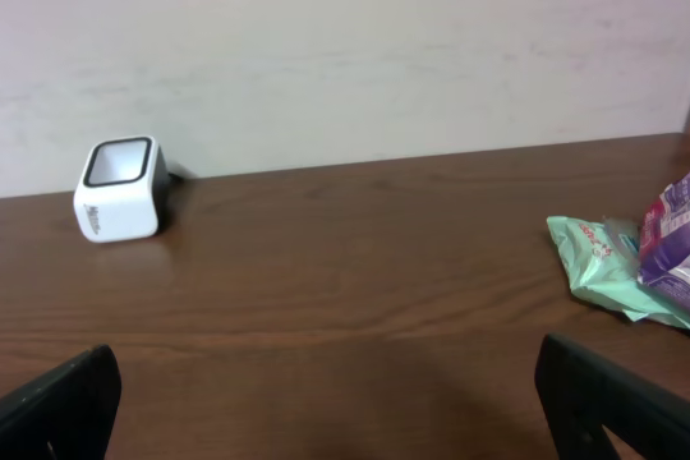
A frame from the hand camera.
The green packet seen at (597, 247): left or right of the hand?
right
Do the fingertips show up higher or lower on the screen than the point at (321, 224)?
lower
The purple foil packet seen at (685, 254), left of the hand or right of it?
right
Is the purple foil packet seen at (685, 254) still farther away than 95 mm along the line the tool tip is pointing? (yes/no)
yes
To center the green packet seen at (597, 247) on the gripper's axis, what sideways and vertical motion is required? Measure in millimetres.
right by 228 mm, down by 85 mm
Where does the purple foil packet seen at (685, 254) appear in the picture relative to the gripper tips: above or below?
above
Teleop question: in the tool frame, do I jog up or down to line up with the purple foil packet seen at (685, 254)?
down
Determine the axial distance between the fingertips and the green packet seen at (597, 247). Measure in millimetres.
234 mm
